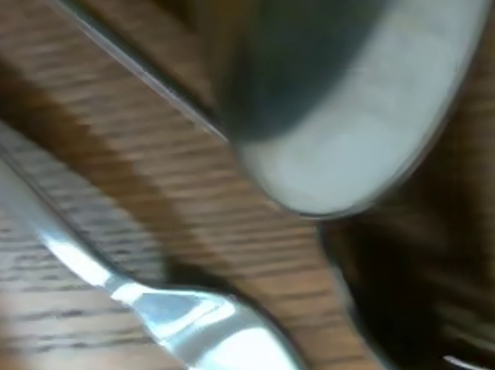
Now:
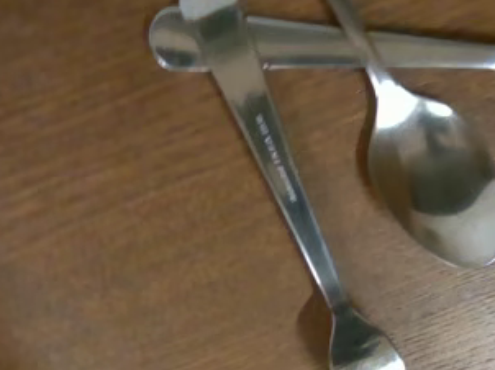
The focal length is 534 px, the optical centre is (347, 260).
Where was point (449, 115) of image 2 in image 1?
out of view
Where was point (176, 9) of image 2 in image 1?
out of view
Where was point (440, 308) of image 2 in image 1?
out of view
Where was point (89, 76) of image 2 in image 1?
out of view
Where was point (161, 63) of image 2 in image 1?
out of view
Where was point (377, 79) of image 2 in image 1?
out of view
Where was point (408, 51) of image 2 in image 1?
out of view
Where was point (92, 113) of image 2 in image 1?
out of view
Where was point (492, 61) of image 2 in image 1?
out of view
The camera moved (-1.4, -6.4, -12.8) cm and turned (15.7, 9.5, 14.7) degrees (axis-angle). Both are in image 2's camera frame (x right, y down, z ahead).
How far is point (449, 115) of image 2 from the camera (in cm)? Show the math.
Same point in image 1: out of view, so can't triangulate
Estimated depth ~ 18.5 cm
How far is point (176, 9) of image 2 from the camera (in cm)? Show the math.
Same point in image 1: out of view, so can't triangulate
Estimated depth ~ 17.0 cm
